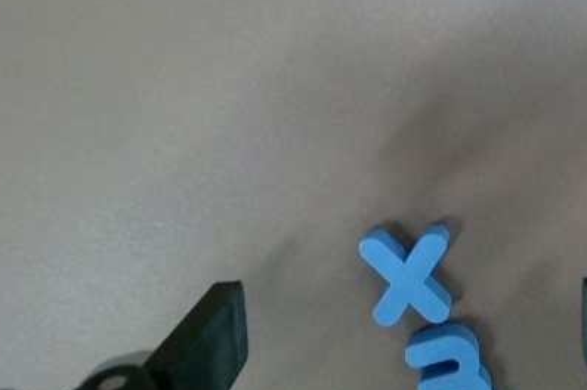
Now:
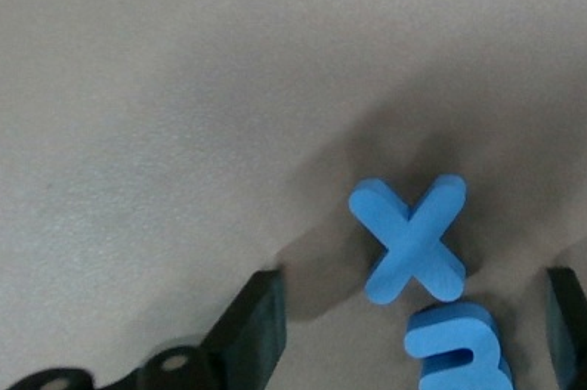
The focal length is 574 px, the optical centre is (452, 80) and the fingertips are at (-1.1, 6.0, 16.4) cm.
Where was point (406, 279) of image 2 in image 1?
[404, 306]
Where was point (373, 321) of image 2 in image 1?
[381, 339]
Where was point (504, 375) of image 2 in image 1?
[484, 381]
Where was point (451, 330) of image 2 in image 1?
[441, 345]
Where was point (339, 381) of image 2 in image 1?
[356, 387]
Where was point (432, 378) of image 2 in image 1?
[428, 384]
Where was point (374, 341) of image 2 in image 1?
[383, 355]
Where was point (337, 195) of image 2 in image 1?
[350, 242]
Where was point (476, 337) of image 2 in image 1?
[461, 351]
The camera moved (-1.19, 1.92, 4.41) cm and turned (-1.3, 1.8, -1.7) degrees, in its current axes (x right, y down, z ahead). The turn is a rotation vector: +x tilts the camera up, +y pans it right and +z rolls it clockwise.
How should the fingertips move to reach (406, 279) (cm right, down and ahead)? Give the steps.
Same point in image 1: (404, 306)
Lens distortion: small
With the camera's turn undone = (404, 306) rotated by (1.3, -1.8, 1.7) degrees = (380, 290)
Shift in x = 380 - 406 = -26 px
Pixels from centre = 380 - 452 = -72 px
Depth = (focal length * move right - pixels from centre * move ahead) / shift = (574 * (-1.19) - (-72) * 4.41) / (-26) = (-683.06 - (-317.52)) / (-26) = -365.54 / (-26) = 14.1 cm
Right of the camera = (x - centre x) * depth / focal length = (406 - 452) * 14.1 / 574 = -1.1 cm
Down from the camera = (y - centre y) * depth / focal length = (279 - 80) * 14.1 / 574 = 4.9 cm
Offset = (right, down, depth) - fingertips = (-1.1, 4.9, 14.1) - (-1.1, 6.0, 16.4) = (0.0, -1.1, -2.3) cm
If I closed now, would that point be between the fingertips? maybe
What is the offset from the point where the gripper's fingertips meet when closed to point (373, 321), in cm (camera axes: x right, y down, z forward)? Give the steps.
Same point in image 1: (381, 339)
Lens distortion: small
With the camera's turn undone = (381, 339) rotated by (1.3, -1.8, 1.7) degrees = (356, 322)
Shift in x = 356 - 373 = -17 px
Pixels from centre = 356 - 452 = -96 px
Depth = (focal length * move right - pixels from centre * move ahead) / shift = (574 * (-1.19) - (-96) * 4.41) / (-17) = (-683.06 - (-423.36)) / (-17) = -259.7 / (-17) = 15.3 cm
Right of the camera = (x - centre x) * depth / focal length = (373 - 452) * 15.3 / 574 = -2.1 cm
Down from the camera = (y - centre y) * depth / focal length = (321 - 80) * 15.3 / 574 = 6.4 cm
Offset = (right, down, depth) - fingertips = (-2.1, 6.4, 15.3) - (-1.1, 6.0, 16.4) = (-1.0, 0.4, -1.1) cm
If I closed now, would that point be between the fingertips? yes
